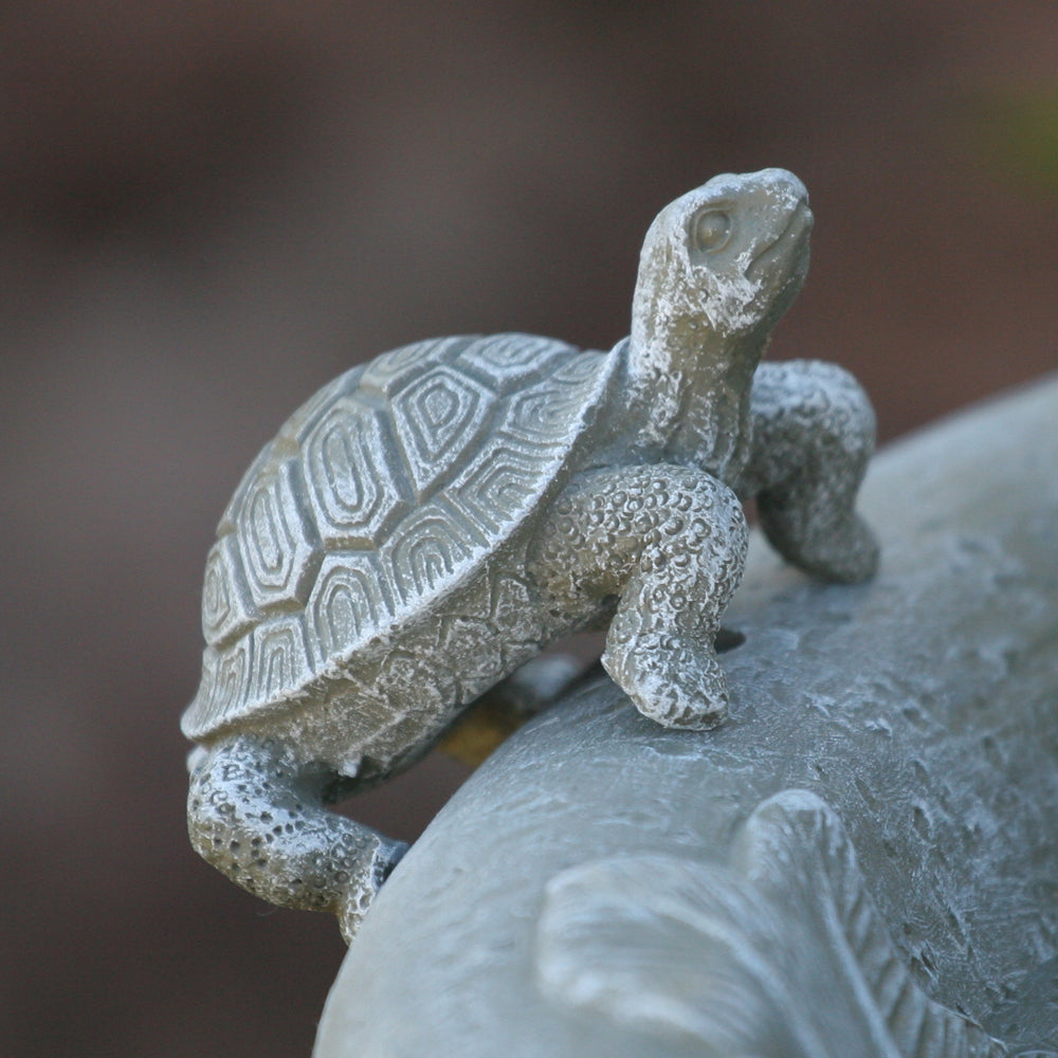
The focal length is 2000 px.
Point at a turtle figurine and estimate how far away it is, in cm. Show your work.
Location: (511, 534)
Opposite edges: (188, 799), (807, 265)
Size in pixels = √((807 - 188)² + (799 - 265)²) = 818 px
True size ≈ 8.0 cm
Depth = focal length · true size / size in pixels = 2000 · 8.0 / 818 = 19.6 cm
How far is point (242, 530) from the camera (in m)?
0.20
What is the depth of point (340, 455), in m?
0.20
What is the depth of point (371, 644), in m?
0.19
